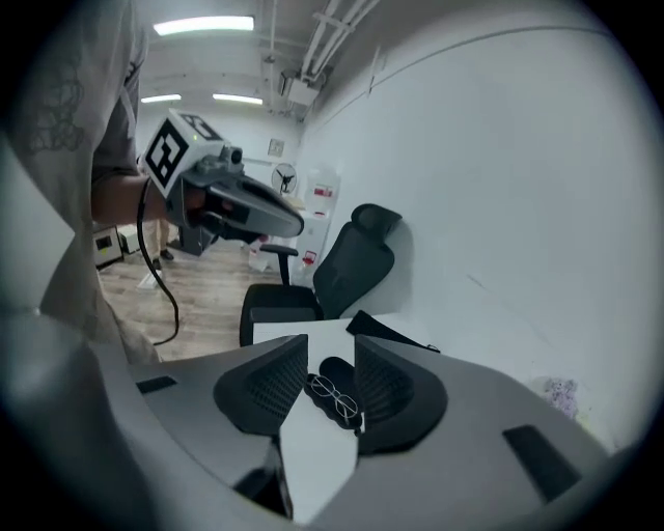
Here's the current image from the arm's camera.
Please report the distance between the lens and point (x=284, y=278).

1045 mm

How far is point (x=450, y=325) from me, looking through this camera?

437 mm

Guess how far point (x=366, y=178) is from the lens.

947 mm

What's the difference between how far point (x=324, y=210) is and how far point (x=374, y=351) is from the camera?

1326 mm

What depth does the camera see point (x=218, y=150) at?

133 mm

